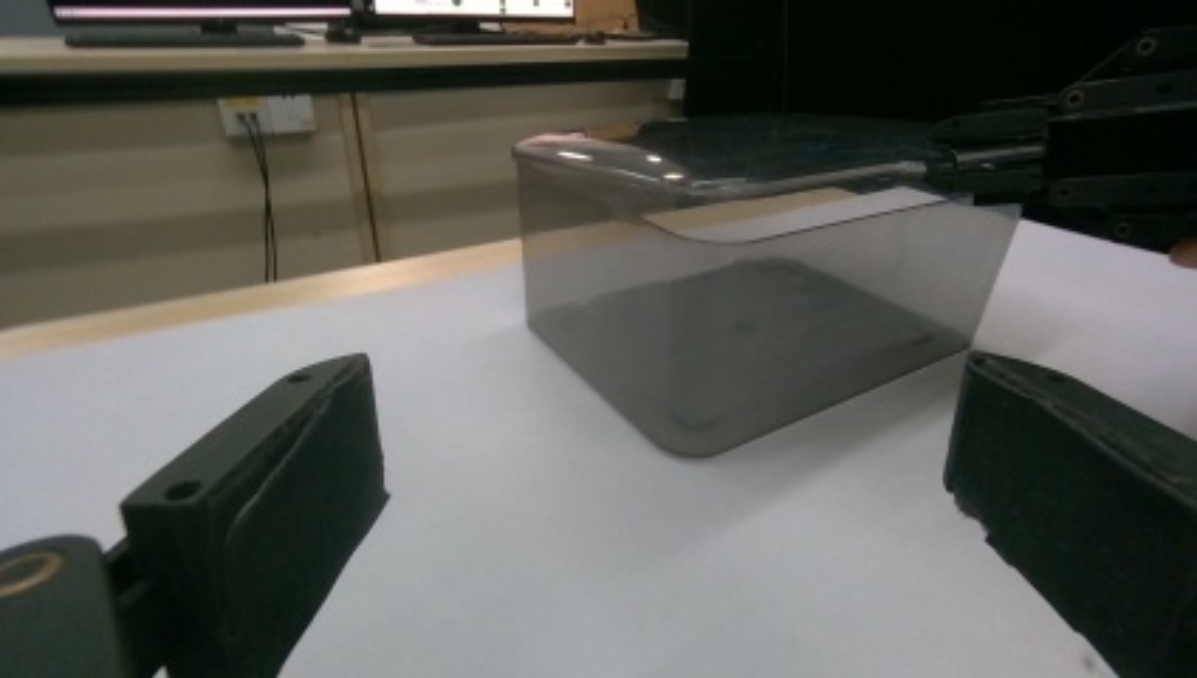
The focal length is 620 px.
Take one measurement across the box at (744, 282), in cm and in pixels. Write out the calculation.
Actual span ≈ 25.5 cm
Opposite edges: (525, 299), (1001, 264)
Apparent span = √((1001 − 525)² + (299 − 264)²) = 477 px
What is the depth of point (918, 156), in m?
0.257
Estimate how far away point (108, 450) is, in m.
0.259
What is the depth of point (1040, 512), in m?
0.077
